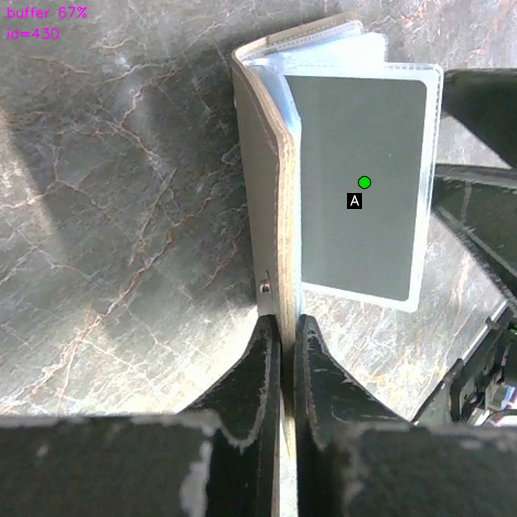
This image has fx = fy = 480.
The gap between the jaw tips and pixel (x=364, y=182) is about 53 millimeters.
